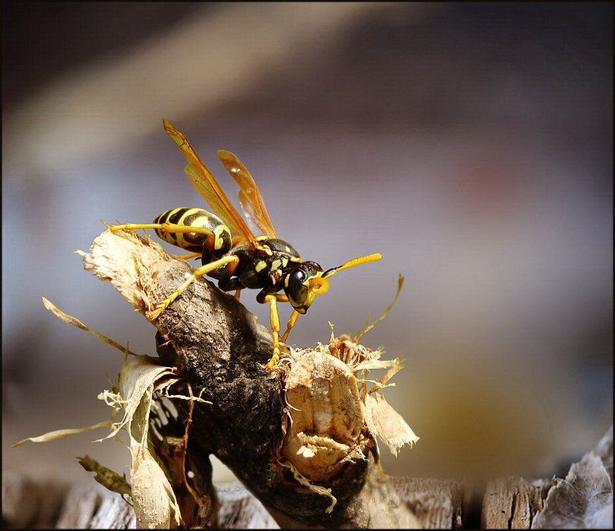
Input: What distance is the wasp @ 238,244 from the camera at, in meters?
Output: About 0.072 meters
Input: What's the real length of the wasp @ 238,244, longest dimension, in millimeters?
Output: About 21 millimeters
